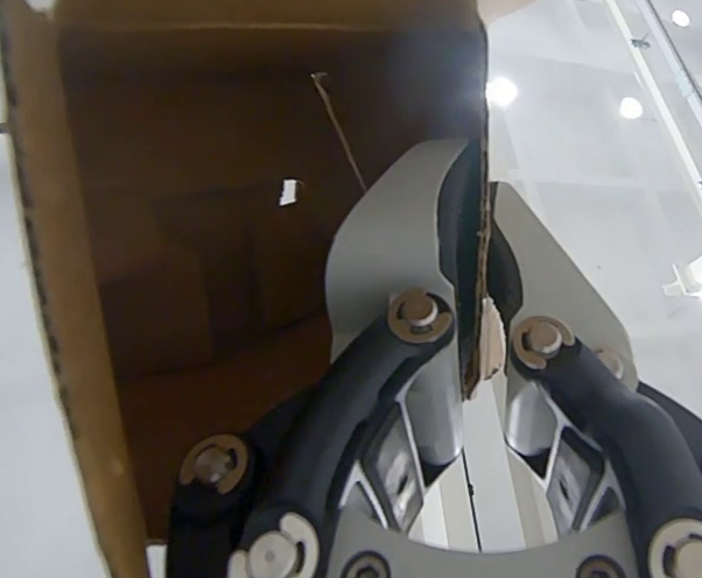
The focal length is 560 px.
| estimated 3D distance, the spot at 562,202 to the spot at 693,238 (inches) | 45.3 |
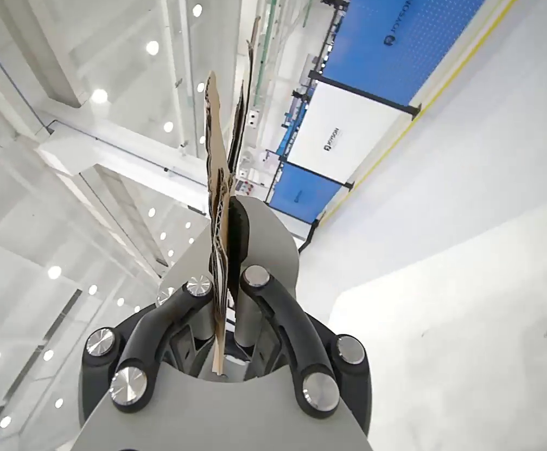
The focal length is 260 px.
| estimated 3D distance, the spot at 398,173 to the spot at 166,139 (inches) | 164.2 |
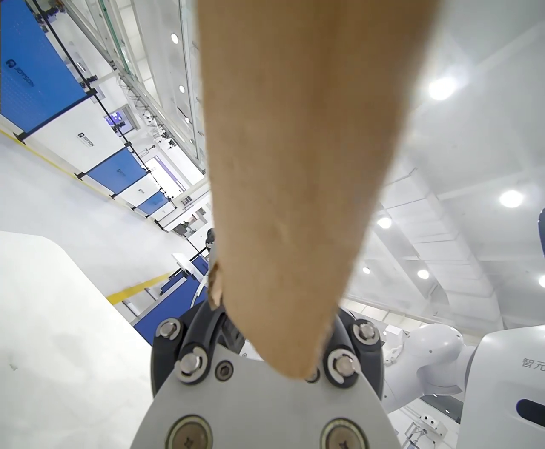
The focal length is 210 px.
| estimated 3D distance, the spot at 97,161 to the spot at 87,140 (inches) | 21.7 |
